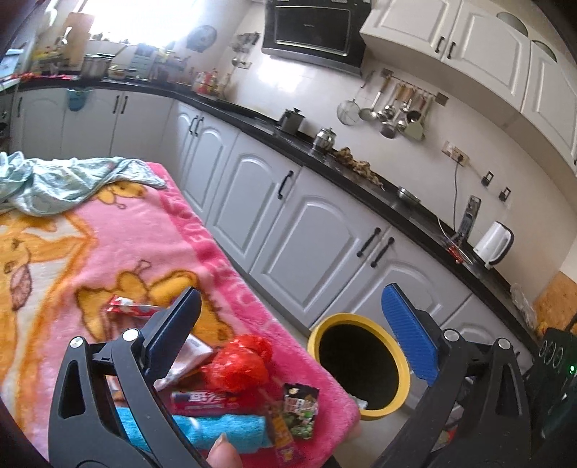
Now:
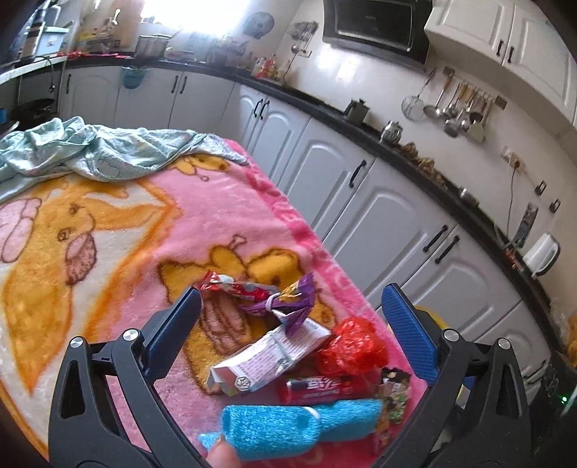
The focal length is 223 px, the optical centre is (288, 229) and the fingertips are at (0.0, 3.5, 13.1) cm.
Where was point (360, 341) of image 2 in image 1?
[229, 360]
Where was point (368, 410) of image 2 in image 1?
[247, 426]
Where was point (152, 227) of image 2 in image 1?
[73, 257]
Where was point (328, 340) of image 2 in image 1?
[211, 357]
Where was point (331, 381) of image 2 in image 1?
[214, 396]
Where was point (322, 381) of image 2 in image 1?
[206, 395]
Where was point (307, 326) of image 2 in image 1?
[189, 344]
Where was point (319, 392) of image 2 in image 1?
[201, 405]
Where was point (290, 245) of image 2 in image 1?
[193, 266]
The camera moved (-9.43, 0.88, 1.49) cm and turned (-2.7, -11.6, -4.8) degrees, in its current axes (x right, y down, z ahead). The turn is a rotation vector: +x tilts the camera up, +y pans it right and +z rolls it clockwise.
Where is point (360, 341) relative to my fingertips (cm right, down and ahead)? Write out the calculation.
In image 1: (229, 360)
Lens distortion: too large to triangulate
Estimated depth ≈ 18.0 cm
Right of the camera ≈ 6.6 cm
Down from the camera ≈ 10.4 cm
From the fingertips = (right, down, depth) - fingertips = (6.6, 10.4, 18.0) - (0.0, 3.5, 13.1) = (6.6, 6.9, 4.9) cm
Is that point where the fingertips would close? no
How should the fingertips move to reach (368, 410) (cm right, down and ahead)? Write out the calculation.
In image 1: (247, 426)
Lens distortion: too large to triangulate
Estimated depth ≈ 14.1 cm
Right of the camera ≈ 7.2 cm
Down from the camera ≈ 16.4 cm
From the fingertips = (right, down, depth) - fingertips = (7.2, 16.4, 14.1) - (0.0, 3.5, 13.1) = (7.2, 12.9, 1.0) cm
Is that point where the fingertips would close? no
